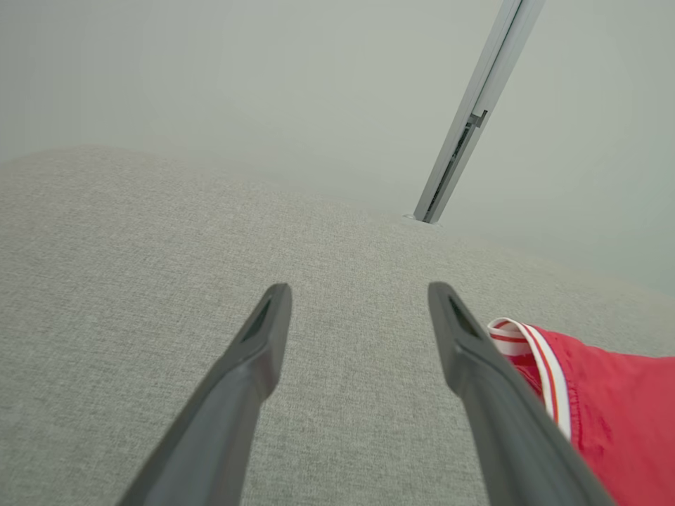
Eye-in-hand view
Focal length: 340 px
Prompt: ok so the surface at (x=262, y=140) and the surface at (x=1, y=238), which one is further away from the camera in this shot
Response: the surface at (x=262, y=140)

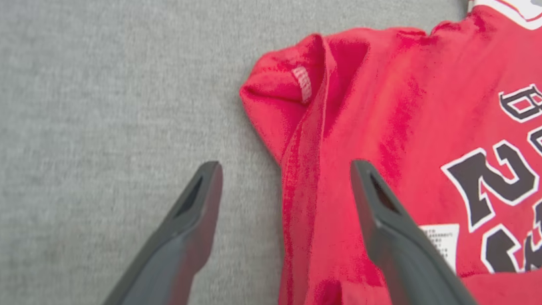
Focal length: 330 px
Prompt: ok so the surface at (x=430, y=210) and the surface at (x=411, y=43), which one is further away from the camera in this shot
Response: the surface at (x=411, y=43)

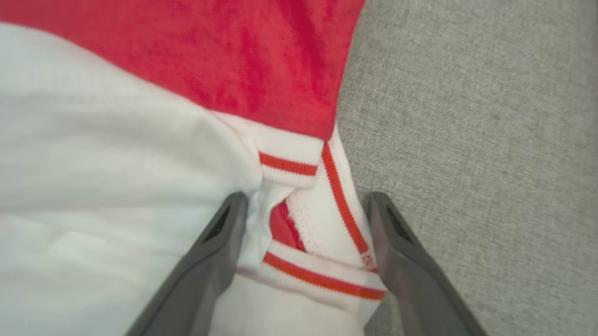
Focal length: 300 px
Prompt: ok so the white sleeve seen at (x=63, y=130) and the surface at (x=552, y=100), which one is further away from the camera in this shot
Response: the surface at (x=552, y=100)

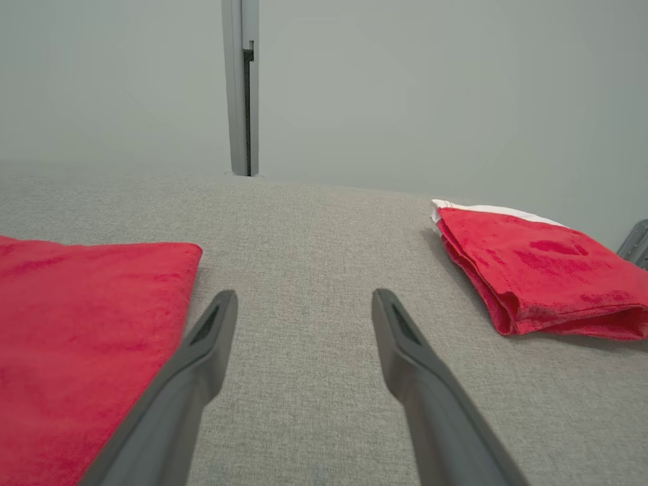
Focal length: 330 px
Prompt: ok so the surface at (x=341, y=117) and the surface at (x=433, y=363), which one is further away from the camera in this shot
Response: the surface at (x=341, y=117)

